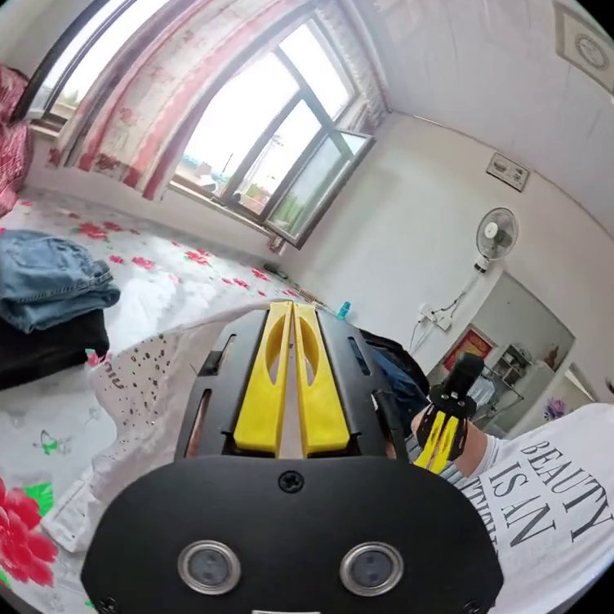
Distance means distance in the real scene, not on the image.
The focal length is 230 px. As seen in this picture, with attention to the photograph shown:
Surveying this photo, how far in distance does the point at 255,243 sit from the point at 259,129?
3.728 feet

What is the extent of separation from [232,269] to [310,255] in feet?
3.308

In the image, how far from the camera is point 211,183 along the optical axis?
5.848ft

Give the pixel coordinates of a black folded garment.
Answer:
[24, 346]

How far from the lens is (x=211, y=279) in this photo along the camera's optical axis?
1325 mm

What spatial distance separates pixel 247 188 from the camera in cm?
207.5

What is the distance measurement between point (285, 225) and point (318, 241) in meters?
0.406

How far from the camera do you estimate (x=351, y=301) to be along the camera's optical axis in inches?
91.06

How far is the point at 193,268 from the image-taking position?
130.5 centimetres

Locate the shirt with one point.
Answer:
[140, 386]

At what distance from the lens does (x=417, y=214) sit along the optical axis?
2011 millimetres

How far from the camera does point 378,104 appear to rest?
1924 millimetres

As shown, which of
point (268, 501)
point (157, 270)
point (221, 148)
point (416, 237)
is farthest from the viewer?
point (416, 237)

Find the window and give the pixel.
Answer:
(262, 126)

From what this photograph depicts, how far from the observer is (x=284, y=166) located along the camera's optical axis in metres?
2.184

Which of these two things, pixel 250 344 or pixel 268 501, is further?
pixel 250 344

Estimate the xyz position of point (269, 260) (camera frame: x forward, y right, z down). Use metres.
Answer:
(2.506, -0.413, -0.526)

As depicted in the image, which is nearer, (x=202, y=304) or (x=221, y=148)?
(x=202, y=304)

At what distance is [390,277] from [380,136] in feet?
5.405

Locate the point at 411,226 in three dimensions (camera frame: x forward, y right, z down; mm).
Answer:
(2042, 1023, -780)
